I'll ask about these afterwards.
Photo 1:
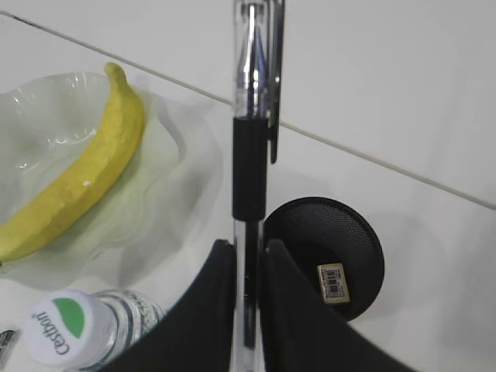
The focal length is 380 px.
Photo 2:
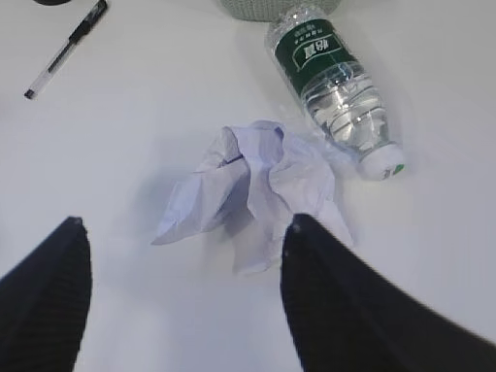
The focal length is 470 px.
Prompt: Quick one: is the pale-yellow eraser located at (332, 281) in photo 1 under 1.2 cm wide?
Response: No

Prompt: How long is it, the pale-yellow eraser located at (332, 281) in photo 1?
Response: 3.4 cm

